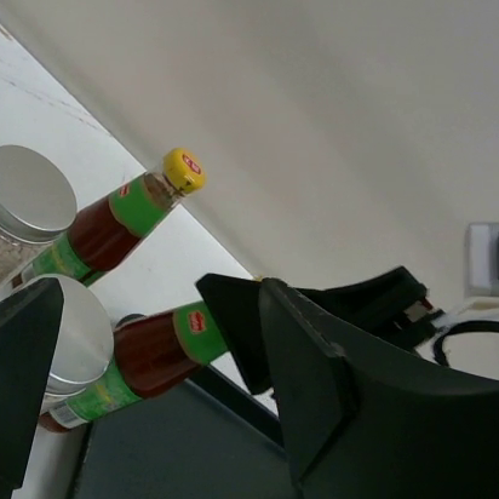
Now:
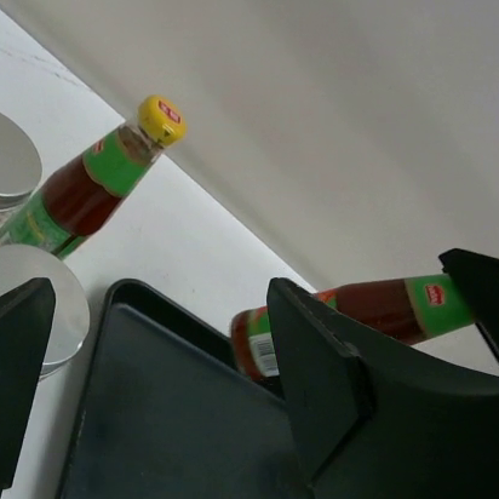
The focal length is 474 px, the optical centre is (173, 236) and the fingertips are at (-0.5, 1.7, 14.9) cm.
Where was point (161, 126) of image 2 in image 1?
[184, 176]
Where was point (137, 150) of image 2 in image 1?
[160, 196]
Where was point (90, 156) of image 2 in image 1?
[115, 199]
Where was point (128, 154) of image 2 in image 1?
[152, 199]
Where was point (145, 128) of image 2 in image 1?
[169, 177]
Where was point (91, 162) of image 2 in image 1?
[116, 204]
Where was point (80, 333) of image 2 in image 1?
[104, 359]
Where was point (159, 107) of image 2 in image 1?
[182, 159]
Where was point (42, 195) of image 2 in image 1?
[68, 231]
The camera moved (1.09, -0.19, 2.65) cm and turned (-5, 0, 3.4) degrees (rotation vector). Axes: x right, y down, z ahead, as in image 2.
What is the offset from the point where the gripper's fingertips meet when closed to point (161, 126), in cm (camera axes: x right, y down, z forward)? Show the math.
Same point in image 1: (184, 176)
Lens distortion: small
Without the rotation = (184, 176) rotated by (5, 0, -3.4) degrees = (179, 133)
Shift in x = 179 - 161 = 18 px
Pixels from centre = 179 - 173 = 6 px
Depth = (focal length * move right - pixels from centre * move ahead) / shift = (474 * 1.09 - 6 * 2.65) / 18 = (516.66 - 15.9) / 18 = 500.76 / 18 = 27.8 cm
Right of the camera = (x - centre x) * depth / focal length = (161 - 173) * 27.8 / 474 = -0.7 cm
Down from the camera = (y - centre y) * depth / focal length = (126 - 236) * 27.8 / 474 = -6.5 cm
From the fingertips = (right, down, depth) - fingertips = (-0.7, -6.5, 27.8) - (-0.5, 1.7, 14.9) = (-0.2, -8.2, 12.9) cm
Between the fingers? no
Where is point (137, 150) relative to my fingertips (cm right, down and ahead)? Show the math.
Same point in image 1: (160, 196)
Lens distortion: small
Without the rotation = (160, 196) rotated by (5, 0, -3.4) degrees = (156, 155)
Shift in x = 156 - 137 = 19 px
Pixels from centre = 156 - 173 = -17 px
Depth = (focal length * move right - pixels from centre * move ahead) / shift = (474 * 1.09 - (-17) * 2.65) / 19 = (516.66 - (-45.05)) / 19 = 561.71 / 19 = 29.6 cm
Right of the camera = (x - centre x) * depth / focal length = (137 - 173) * 29.6 / 474 = -2.2 cm
Down from the camera = (y - centre y) * depth / focal length = (150 - 236) * 29.6 / 474 = -5.4 cm
From the fingertips = (right, down, depth) - fingertips = (-2.2, -5.4, 29.6) - (-0.5, 1.7, 14.9) = (-1.7, -7.1, 14.7) cm
Between the fingers? no
